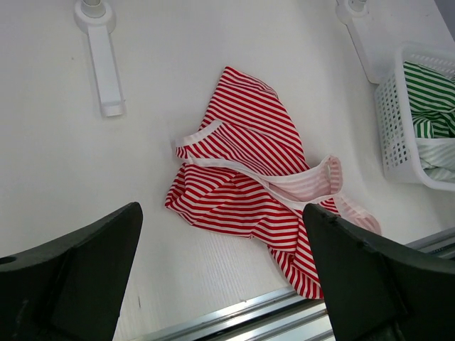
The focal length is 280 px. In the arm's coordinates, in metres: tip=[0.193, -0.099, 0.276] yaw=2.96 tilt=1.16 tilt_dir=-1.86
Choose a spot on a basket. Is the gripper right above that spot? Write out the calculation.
Basket: at (399, 145)
Going straight down, the gripper lands at: (183, 237)
Error right in the image ~ 0.343 m
Error up in the image ~ 0.151 m
Image right, in the arm's axes = (cos(yaw), sin(yaw)) = (cos(2.96), sin(2.96)) = (-0.984, 0.181)
Image up, in the arm's axes = (-sin(yaw), cos(yaw)) = (-0.181, -0.984)
Move = error right * image right + error up * image up = 0.343 * (-0.984, 0.181) + 0.151 * (-0.181, -0.984) = (-0.365, -0.087) m
New position = tip + move = (0.193, -0.099) + (-0.365, -0.087) = (-0.172, -0.186) m
Length of the move = sqrt((-0.365)**2 + (-0.087)**2) = 0.375 m
Lined up (within 0.02 m)? 0.375 >= 0.02, so no
